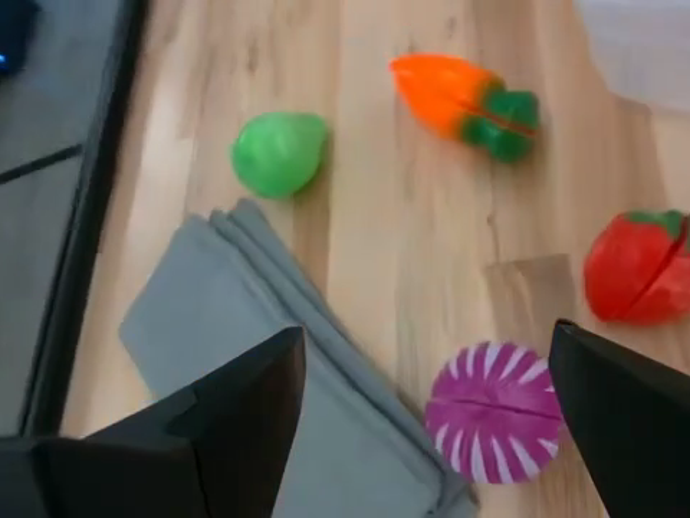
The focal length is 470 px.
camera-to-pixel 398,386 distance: 0.231 meters
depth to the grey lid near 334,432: 0.221 meters
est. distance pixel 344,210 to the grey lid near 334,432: 0.127 meters
